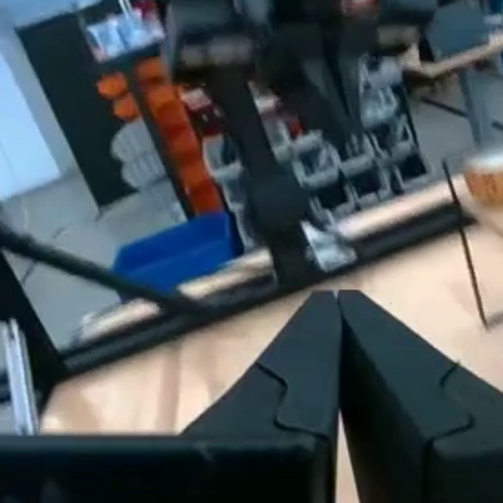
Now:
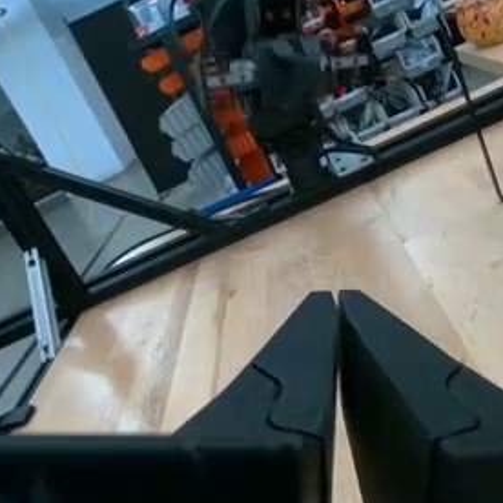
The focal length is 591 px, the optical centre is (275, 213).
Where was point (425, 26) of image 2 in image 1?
[383, 79]
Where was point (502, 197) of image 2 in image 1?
[485, 322]
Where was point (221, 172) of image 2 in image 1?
[170, 198]
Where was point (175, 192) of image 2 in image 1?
[117, 206]
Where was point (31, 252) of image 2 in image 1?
[10, 325]
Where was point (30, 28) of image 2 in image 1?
out of view
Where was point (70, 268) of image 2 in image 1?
[47, 341]
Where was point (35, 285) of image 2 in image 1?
[13, 360]
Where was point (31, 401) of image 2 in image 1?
hidden
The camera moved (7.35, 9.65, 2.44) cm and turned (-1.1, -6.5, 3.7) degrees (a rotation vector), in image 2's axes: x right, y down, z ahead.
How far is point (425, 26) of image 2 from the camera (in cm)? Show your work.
Same point in image 1: (383, 79)
Lens distortion: small
Corrected for the turn = (383, 79) rotated by (1.1, 6.5, -3.7) degrees = (445, 54)
Shift in y = 54 − 26 = 28 px
Pixels from centre = 54 − 213 = -159 px
Depth = (focal length × move down − pixels from centre × move ahead) / shift = (591 × 9.65 − (-159) × 2.44) / 28 = (5703.15 − (-387.96)) / 28 = 6091.11 / 28 = 217.5 cm
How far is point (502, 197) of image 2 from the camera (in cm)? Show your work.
Same point in image 1: (485, 322)
Lens distortion: small
Corrected for the turn = (485, 322) rotated by (1.1, 6.5, -3.7) degrees = (570, 299)
Shift in y = 299 − 197 = 102 px
Pixels from centre = 299 − 213 = 86 px
Depth = (focal length × move down − pixels from centre × move ahead) / shift = (591 × 9.65 − 86 × 2.44) / 102 = (5703.15 − 209.84) / 102 = 5493.31 / 102 = 53.9 cm
